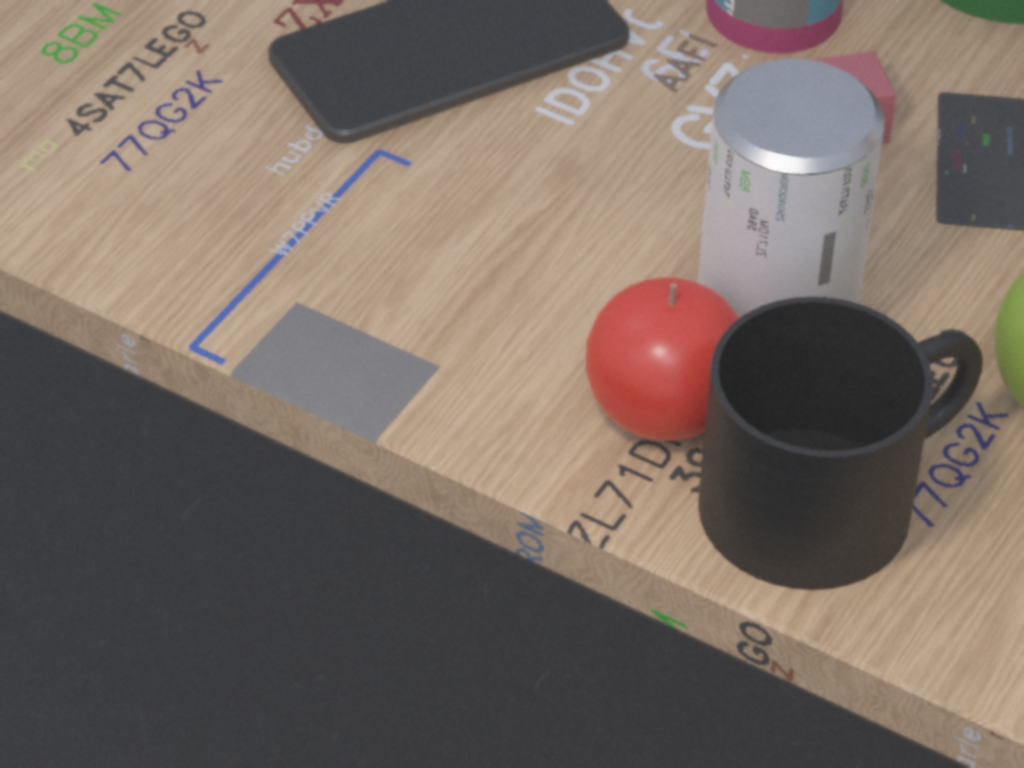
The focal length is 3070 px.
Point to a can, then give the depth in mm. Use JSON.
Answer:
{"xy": [790, 184], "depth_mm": 1163}

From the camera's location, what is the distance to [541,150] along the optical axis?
134.1 centimetres

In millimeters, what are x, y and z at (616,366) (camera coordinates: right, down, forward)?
(40, -7, 1188)

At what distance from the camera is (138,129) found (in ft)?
4.414

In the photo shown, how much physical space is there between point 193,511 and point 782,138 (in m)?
1.082

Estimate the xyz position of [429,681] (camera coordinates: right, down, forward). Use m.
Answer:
(-0.056, 0.202, 2.079)

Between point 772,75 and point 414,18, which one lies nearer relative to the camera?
point 772,75

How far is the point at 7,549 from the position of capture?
2.152 m

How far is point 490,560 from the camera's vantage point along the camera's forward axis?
2154mm

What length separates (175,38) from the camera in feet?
4.556

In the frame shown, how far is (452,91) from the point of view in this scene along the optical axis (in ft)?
4.444

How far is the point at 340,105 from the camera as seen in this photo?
1347 mm

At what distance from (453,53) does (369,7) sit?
5.0 cm

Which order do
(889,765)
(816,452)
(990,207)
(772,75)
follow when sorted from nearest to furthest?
1. (816,452)
2. (772,75)
3. (990,207)
4. (889,765)

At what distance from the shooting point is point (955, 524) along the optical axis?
1.195 meters

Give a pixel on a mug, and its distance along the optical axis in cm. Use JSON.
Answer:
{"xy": [823, 403], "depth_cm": 121.1}

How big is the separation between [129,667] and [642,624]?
35.2 centimetres

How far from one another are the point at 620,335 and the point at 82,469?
3.541 ft
